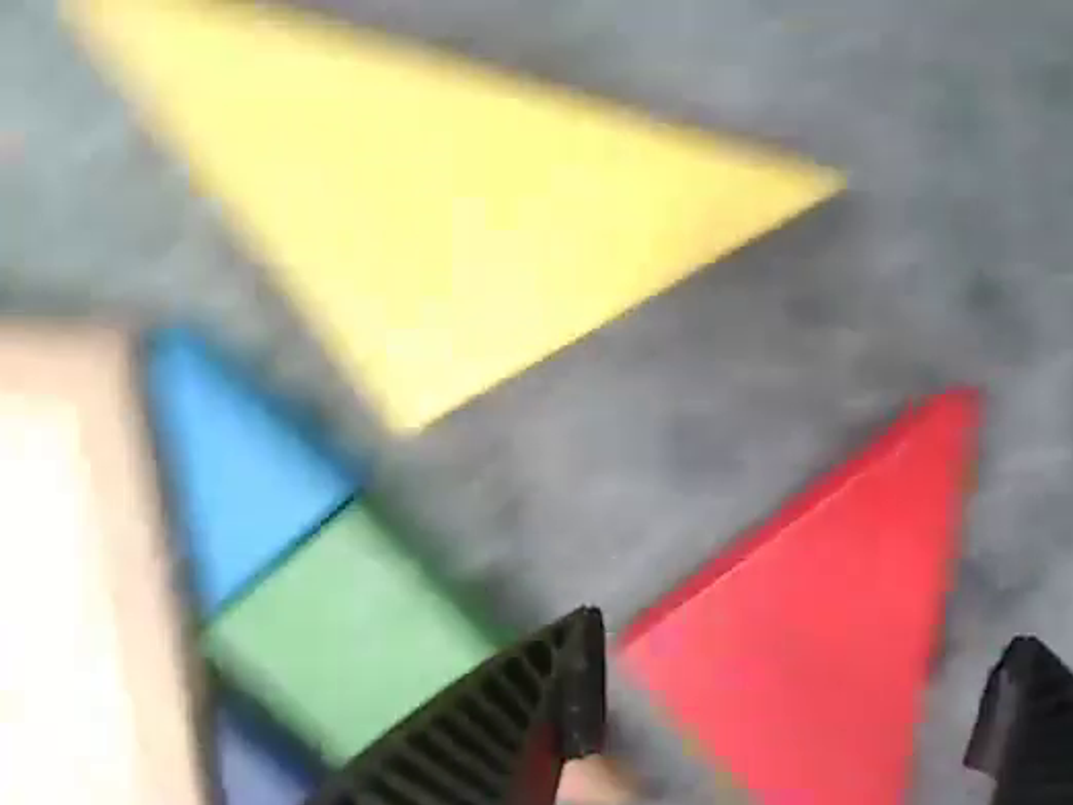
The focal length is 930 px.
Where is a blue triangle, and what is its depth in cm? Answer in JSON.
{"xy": [253, 483], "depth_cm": 13.8}
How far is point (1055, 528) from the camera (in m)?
0.145
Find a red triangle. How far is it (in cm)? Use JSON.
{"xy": [788, 656], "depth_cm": 14.6}
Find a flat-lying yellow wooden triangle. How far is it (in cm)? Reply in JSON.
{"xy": [455, 214], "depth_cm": 12.3}
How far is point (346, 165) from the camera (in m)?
0.122
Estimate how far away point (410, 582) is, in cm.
14.2
